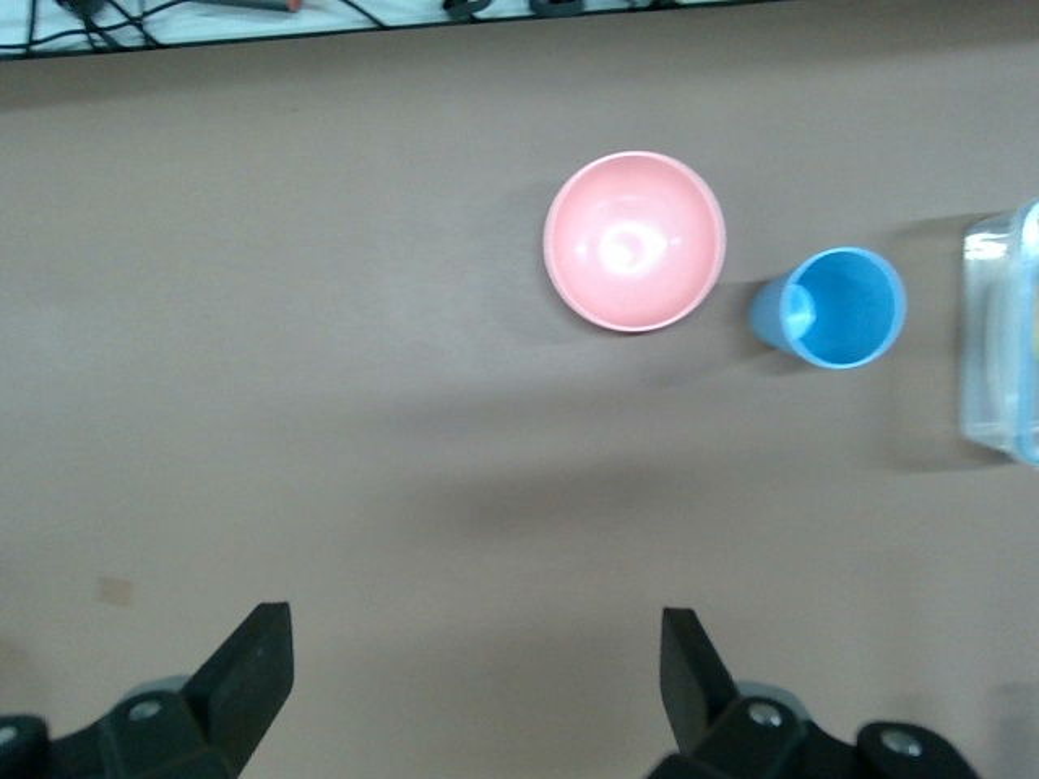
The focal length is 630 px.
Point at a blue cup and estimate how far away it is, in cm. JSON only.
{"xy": [843, 307], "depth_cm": 49.3}
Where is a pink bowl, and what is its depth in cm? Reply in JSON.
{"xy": [635, 242], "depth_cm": 52.4}
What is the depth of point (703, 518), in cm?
55.7
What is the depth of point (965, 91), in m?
0.527
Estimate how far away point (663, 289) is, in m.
0.518
